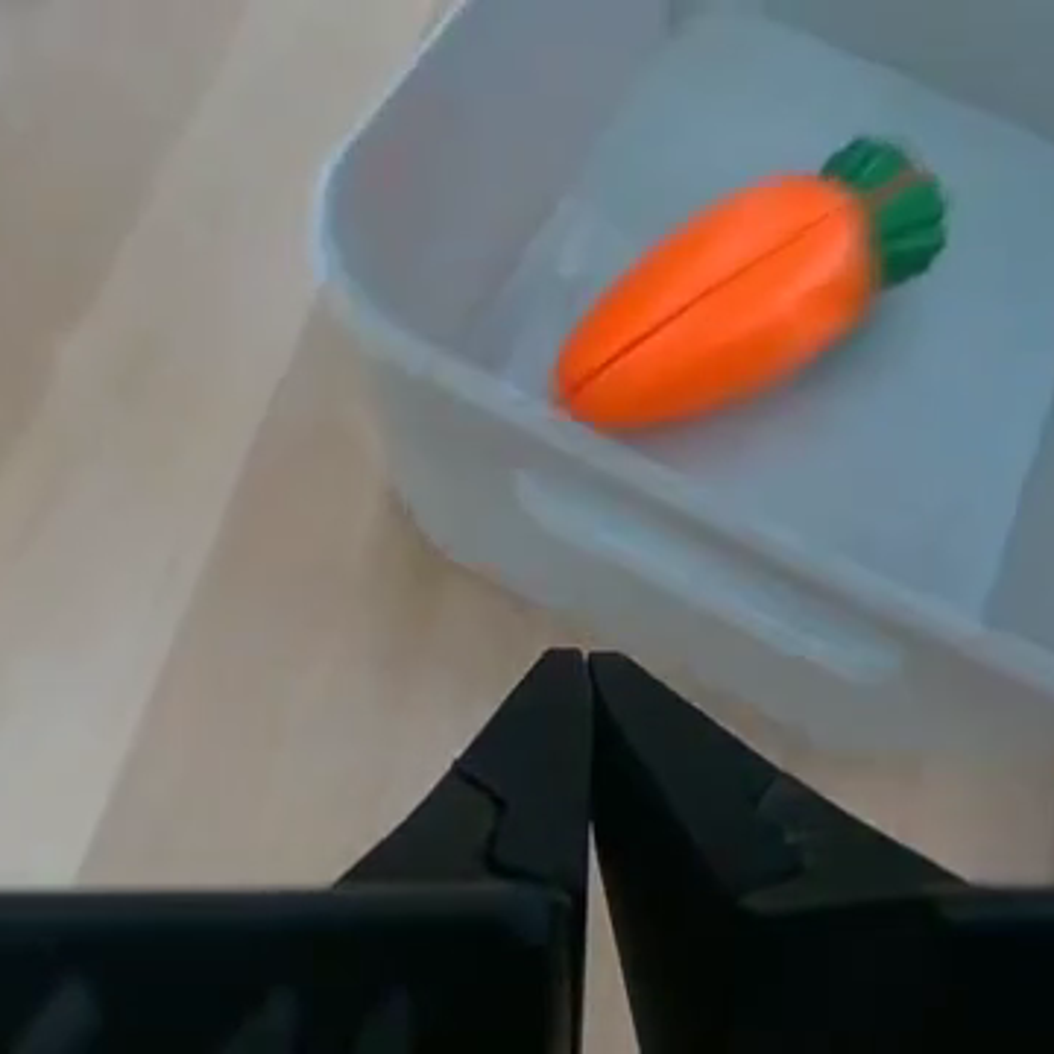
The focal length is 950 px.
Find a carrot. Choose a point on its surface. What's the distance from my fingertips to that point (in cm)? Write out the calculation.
Where the fingertips would meet: at (596, 702), depth ≈ 11.0 cm
Carrot: at (765, 276), depth ≈ 18.5 cm
Forward = object depth - fingertip depth = 18.5 - 11.0 = 7.5 cm
Right of the fingertips ≈ 4.0 cm
Down from the fingertips ≈ -7.0 cm
Straight-line distance = √(forward² + right² + down²) = √(7.5² + 4.0² + (-7.0)²) = 11.0 cm
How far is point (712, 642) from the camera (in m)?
0.163
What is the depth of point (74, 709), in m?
0.175
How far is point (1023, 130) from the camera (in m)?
0.246
